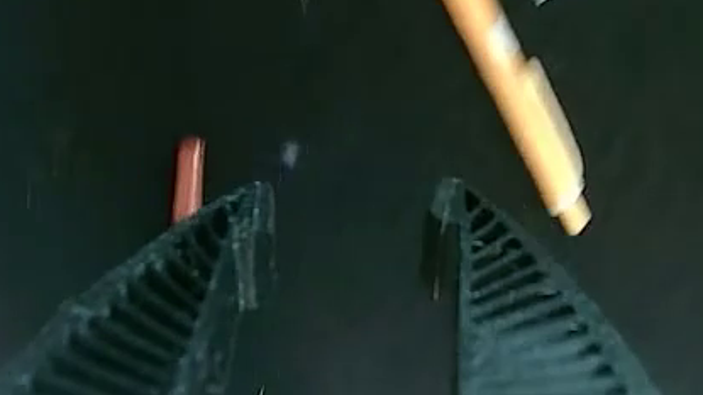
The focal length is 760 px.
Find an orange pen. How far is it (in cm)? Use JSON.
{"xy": [519, 87], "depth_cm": 27.9}
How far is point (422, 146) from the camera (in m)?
0.279
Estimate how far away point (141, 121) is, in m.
0.273
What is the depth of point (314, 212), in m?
0.279
